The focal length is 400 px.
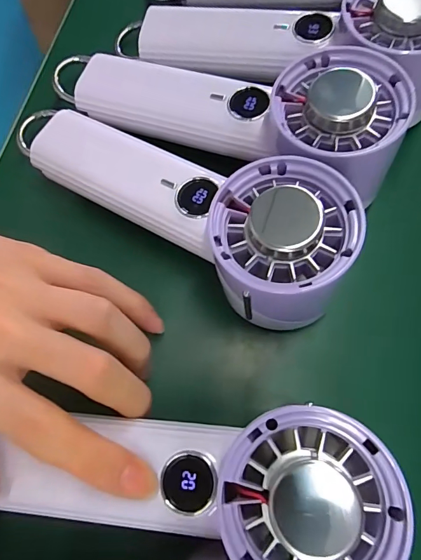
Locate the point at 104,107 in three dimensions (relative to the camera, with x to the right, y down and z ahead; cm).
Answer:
(-6.0, -9.8, 22.9)

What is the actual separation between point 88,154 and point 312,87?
0.380 feet

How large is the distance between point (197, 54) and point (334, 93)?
94 millimetres

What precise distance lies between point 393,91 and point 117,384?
181mm

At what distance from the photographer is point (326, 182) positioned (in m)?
0.17

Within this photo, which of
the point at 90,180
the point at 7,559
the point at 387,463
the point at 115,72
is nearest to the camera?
the point at 387,463

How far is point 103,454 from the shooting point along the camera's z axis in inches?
5.89

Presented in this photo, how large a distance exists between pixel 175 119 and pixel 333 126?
0.272 ft

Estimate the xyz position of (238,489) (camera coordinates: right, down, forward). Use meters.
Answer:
(0.010, 0.077, 0.147)

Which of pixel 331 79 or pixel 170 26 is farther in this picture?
pixel 170 26

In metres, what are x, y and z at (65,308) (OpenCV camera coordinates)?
(-0.060, 0.012, 0.168)

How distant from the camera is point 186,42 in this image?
0.24 m

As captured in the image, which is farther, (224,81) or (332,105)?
(224,81)

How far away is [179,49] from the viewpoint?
0.776ft

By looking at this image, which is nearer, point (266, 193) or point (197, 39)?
point (266, 193)

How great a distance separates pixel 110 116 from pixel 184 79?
0.05 metres

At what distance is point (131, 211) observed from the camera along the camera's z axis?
0.20 meters

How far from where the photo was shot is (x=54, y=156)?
215 mm

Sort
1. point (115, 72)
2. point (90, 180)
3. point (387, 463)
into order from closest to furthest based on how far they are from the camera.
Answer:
point (387, 463) < point (90, 180) < point (115, 72)

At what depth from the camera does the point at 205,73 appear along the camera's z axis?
0.23 meters

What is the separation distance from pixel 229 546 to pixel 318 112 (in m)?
0.18

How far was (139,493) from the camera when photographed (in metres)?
0.15

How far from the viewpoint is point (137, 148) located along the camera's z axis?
0.689ft
